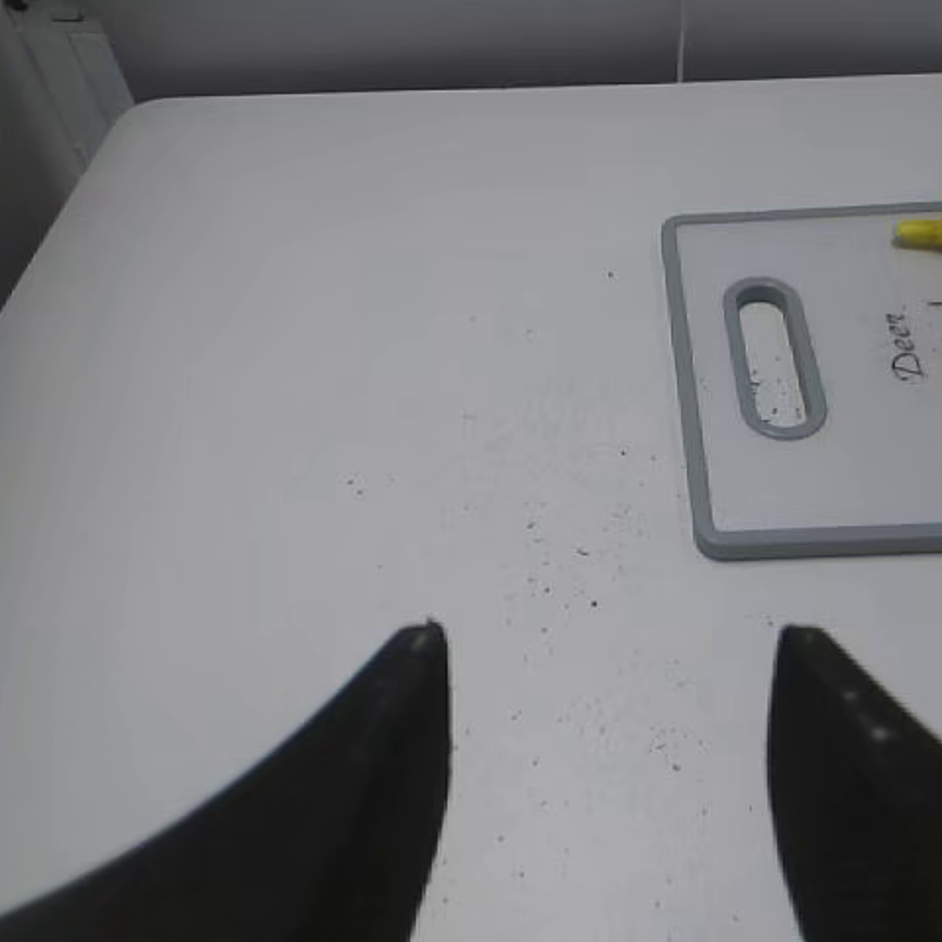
<question>Project the fingertip-to-board at 882,513 vector onto the approach axis: how long is it (cm)? Answer in JSON.</question>
<answer>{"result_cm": 27.9}</answer>
<question>Can you see if the board at 882,513 is left of the fingertips? Answer in JSON.</question>
<answer>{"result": false}</answer>
